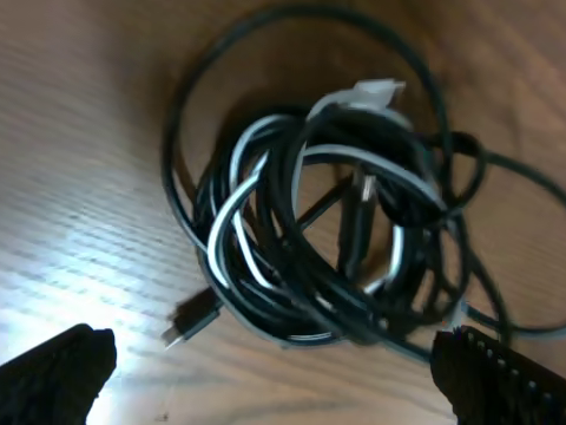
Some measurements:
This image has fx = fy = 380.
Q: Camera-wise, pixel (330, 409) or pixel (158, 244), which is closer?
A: pixel (158, 244)
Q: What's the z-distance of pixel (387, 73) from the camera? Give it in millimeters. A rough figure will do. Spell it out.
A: one hundred seventy-three millimetres
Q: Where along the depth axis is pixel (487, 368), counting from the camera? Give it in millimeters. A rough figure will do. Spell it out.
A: eighty-two millimetres
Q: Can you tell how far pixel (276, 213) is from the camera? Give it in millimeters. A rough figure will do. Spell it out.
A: one hundred forty-two millimetres
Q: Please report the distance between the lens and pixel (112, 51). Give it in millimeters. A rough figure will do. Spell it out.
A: one hundred forty-two millimetres
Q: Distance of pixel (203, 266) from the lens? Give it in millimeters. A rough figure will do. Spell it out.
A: one hundred sixty-eight millimetres
